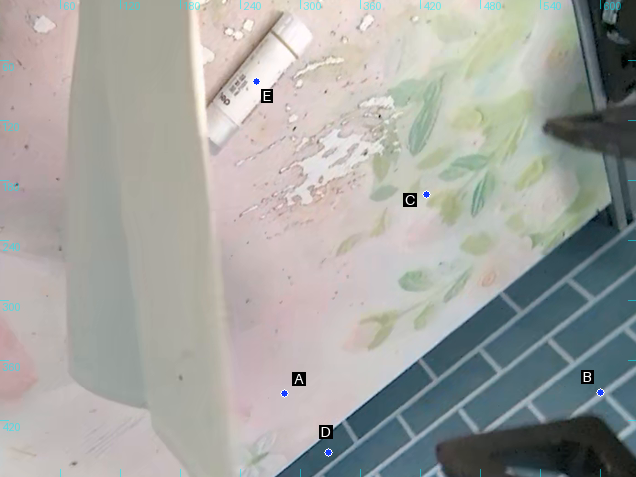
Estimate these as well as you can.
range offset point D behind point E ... 410 mm
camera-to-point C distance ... 601 mm
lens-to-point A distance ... 675 mm
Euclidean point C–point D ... 384 mm
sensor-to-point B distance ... 733 mm
